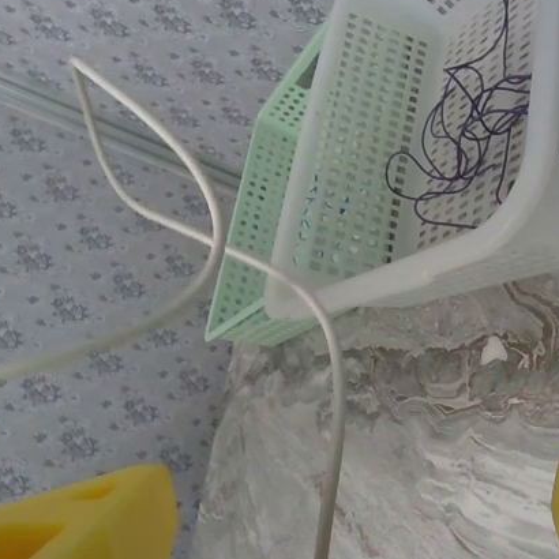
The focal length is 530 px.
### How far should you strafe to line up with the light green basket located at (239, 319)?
Estimate: 11.5 cm left.

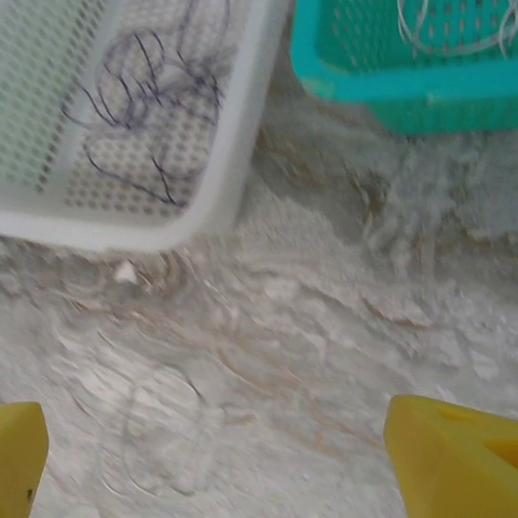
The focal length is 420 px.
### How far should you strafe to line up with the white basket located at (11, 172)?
Estimate: 17.5 cm left.

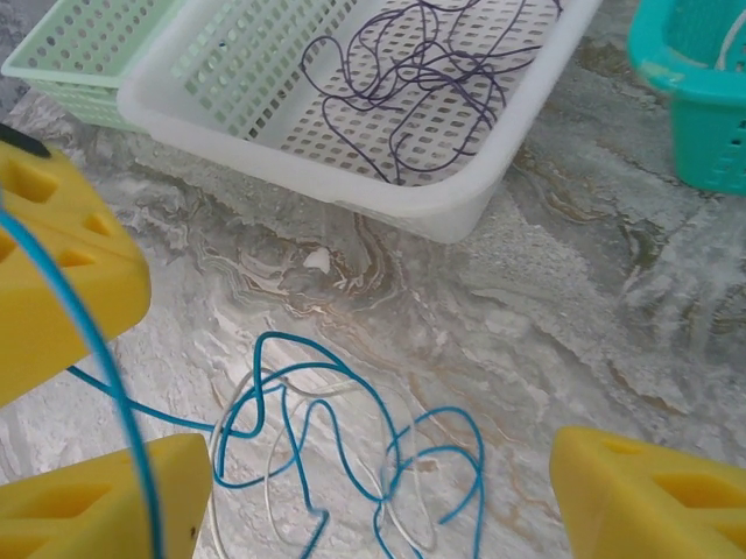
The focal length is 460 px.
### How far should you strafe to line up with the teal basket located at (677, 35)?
Estimate: 13.2 cm right.

